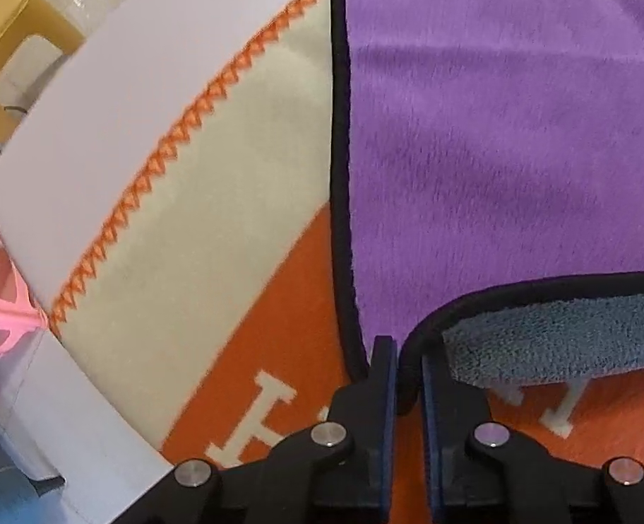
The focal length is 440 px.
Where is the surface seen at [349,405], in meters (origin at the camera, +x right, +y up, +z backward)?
(0.005, -0.030, -0.087)

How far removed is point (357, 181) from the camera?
17.1 centimetres

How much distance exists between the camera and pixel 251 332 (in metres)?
0.171

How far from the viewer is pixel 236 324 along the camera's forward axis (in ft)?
0.564

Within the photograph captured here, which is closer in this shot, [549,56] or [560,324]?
[560,324]

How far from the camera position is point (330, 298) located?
0.170 m

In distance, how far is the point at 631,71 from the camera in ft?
0.553

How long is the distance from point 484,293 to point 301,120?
0.364ft

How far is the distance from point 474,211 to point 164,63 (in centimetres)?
16.7

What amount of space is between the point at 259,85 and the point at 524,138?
122 mm

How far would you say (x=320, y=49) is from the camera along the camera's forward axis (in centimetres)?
18.8

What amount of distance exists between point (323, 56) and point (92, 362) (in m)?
0.175

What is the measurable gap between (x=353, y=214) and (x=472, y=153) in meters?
0.056

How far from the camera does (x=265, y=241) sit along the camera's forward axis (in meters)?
0.176

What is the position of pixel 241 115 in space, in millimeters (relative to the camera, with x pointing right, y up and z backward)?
(-38, 64, -186)

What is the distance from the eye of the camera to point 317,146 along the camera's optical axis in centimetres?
18.0

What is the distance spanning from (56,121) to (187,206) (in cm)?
10.5

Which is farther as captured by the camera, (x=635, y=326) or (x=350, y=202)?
(x=350, y=202)

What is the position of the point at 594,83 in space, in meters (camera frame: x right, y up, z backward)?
(0.130, 0.088, -0.169)

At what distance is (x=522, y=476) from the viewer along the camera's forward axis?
0.059 metres

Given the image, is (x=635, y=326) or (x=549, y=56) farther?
(x=549, y=56)
